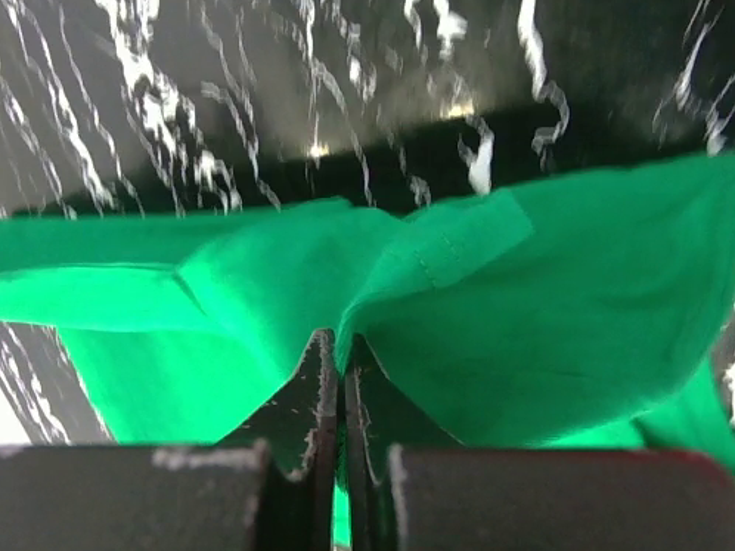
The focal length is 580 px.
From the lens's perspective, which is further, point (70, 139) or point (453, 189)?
point (70, 139)

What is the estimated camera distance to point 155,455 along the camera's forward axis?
34mm

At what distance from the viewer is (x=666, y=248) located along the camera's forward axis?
222mm

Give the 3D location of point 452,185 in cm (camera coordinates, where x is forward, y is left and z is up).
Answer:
(30.8, -4.5, 4.8)

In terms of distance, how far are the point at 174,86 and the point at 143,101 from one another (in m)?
0.035

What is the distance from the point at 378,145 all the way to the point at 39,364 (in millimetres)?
547

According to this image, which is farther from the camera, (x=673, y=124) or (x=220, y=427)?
(x=220, y=427)

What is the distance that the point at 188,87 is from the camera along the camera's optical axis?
0.367 meters

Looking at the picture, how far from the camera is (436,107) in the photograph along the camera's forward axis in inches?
11.54

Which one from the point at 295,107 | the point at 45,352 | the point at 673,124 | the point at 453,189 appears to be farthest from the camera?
the point at 45,352

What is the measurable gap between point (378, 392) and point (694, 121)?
21.1 cm

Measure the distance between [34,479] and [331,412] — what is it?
0.064 metres

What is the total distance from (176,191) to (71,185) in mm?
127

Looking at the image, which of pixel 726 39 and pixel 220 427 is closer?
pixel 726 39

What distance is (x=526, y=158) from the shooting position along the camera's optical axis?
11.12 inches

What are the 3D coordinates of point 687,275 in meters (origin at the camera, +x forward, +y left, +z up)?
(0.223, -0.122, 0.000)

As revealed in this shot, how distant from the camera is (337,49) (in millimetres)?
305

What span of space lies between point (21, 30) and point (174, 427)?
1.209ft

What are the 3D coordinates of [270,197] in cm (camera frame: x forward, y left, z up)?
(37.3, 6.3, 5.1)

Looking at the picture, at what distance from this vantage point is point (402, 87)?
0.297 metres

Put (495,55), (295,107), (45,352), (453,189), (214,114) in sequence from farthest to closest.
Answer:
(45,352), (214,114), (295,107), (453,189), (495,55)

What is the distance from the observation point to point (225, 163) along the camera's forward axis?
38.0 cm

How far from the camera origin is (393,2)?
0.280m
